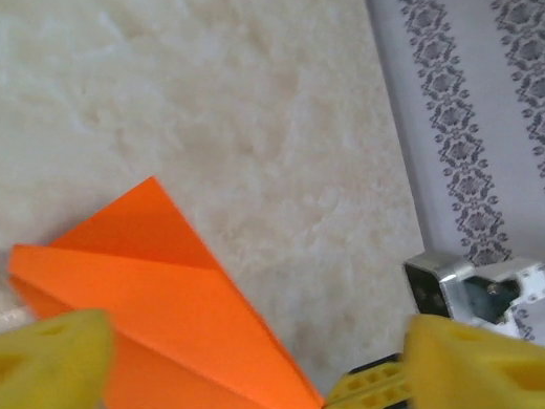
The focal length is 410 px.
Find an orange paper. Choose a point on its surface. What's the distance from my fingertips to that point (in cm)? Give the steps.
Where the fingertips would meet: pixel (257, 333), depth ≈ 9.4 cm
Orange paper: pixel (201, 365), depth ≈ 19.9 cm
Forward = object depth - fingertip depth = 19.9 - 9.4 = 10.5 cm
Right of the fingertips ≈ -2.6 cm
Down from the fingertips ≈ 5.4 cm
Distance = sqrt(forward^2 + right^2 + down^2) = sqrt(10.5^2 + (-2.6)^2 + 5.4^2) = 12.1 cm
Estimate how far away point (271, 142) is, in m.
0.415
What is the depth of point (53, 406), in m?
0.070
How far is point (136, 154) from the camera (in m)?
0.291
